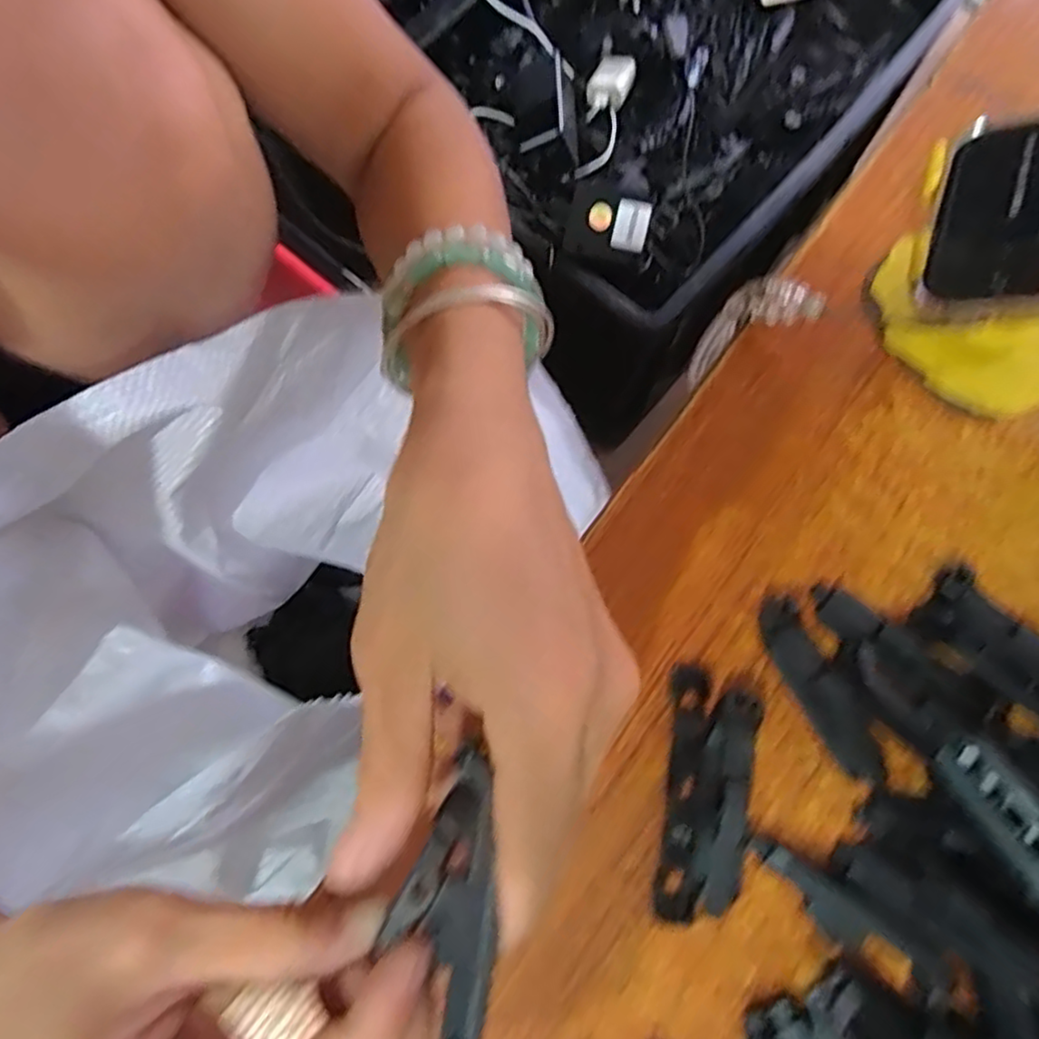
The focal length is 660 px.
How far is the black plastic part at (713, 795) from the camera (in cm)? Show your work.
Edge pixels: (702, 665), (680, 925)
True size: about 9.3 cm
Size in the image = sqrt((702 - 680)^2 + (925 - 665)^2) = 261 px
Distance from the camera = focal length * true size / size in the image = 660 * 9.3 / 261 = 23.5 cm
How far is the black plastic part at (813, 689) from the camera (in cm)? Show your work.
Edge pixels: (763, 599), (883, 784)
True size: about 8.2 cm
Size in the image = sqrt((883 - 763)^2 + (784 - 599)^2) = 221 px
Distance from the camera = focal length * true size / size in the image = 660 * 8.2 / 221 = 24.5 cm
